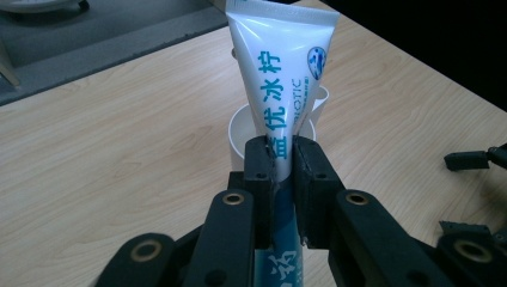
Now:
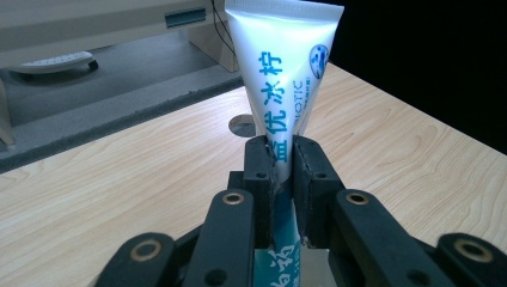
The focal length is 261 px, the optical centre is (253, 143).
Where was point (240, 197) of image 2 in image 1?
on the gripper
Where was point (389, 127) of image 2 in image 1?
[361, 55]
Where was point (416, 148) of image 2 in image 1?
[380, 72]
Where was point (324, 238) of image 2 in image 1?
on the gripper
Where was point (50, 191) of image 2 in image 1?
[99, 98]
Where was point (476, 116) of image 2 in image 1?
[446, 53]
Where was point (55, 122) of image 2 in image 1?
[56, 64]
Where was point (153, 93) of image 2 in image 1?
[149, 36]
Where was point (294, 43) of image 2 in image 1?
moved
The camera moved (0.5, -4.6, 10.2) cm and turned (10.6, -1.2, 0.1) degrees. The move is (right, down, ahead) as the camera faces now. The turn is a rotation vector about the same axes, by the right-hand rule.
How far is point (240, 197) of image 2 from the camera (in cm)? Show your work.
Same point in image 1: it moves with the camera, so can't triangulate
Estimated depth ≈ 7.3 cm
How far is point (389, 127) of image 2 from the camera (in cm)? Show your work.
Same point in image 1: (361, 55)
Lens distortion: small
Corrected for the turn = (361, 55) rotated by (-10.6, 1.2, -0.1) degrees = (363, 105)
Disparity in x = 363 - 389 = -26 px
Pixels from centre = 363 - 253 = 110 px
Depth = (focal length * move right - pixels from centre * move ahead) / disparity = (261 * 0.5 - 110 * 10.2) / (-26) = (130.5 - 1122) / (-26) = -991.5 / (-26) = 38.1 cm
